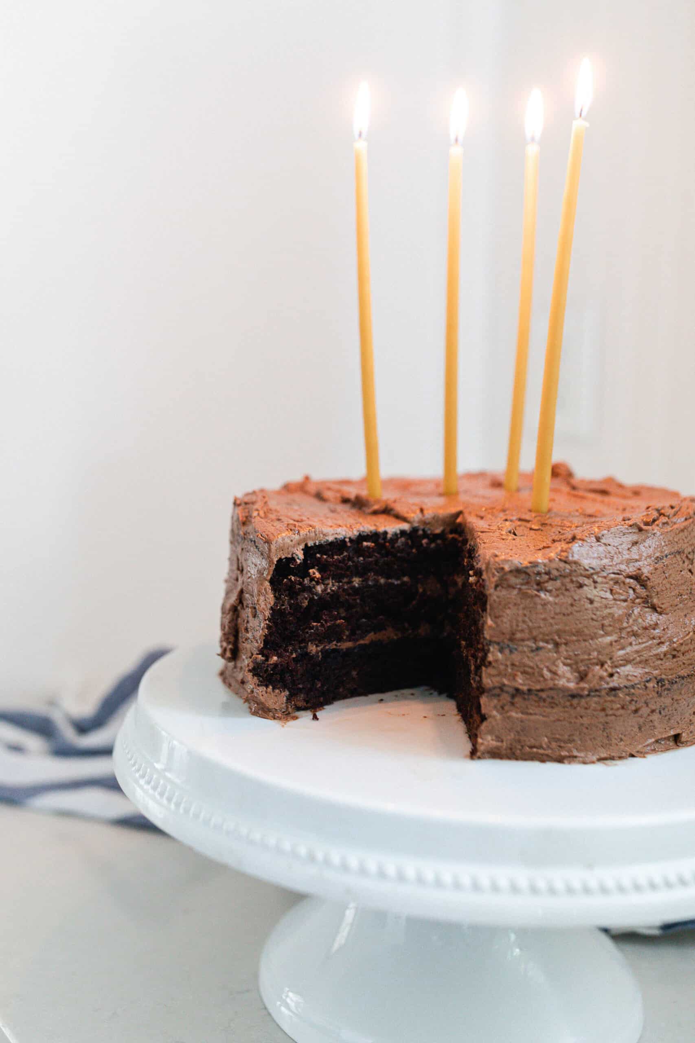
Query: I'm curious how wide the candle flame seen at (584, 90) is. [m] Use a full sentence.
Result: Width-wise, the candle flame seen at (584, 90) comes in at 0.005 m.
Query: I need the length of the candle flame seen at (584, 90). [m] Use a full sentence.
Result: At its longest, the candle flame seen at (584, 90) measures roughly 0.018 m.
